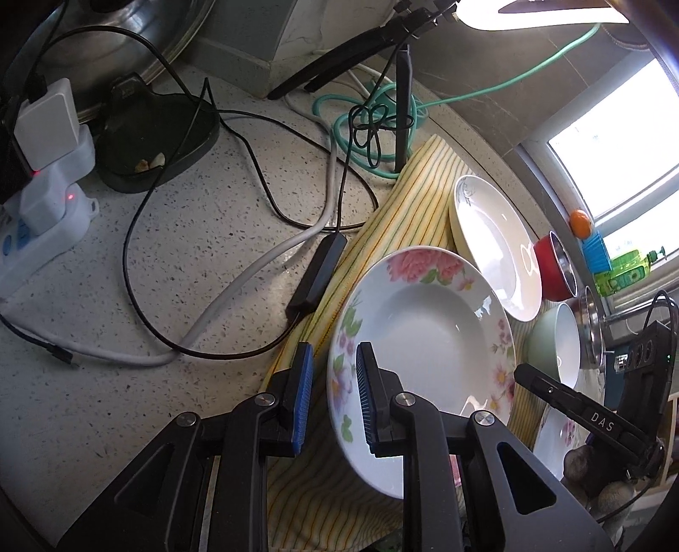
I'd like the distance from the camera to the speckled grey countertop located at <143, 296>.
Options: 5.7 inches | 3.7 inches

5.7 inches

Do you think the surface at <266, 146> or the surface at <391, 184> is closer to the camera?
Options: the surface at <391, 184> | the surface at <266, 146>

the surface at <266, 146>

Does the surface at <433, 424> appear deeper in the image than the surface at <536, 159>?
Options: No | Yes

No

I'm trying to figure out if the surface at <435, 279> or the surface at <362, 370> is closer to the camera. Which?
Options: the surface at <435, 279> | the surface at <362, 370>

the surface at <362, 370>

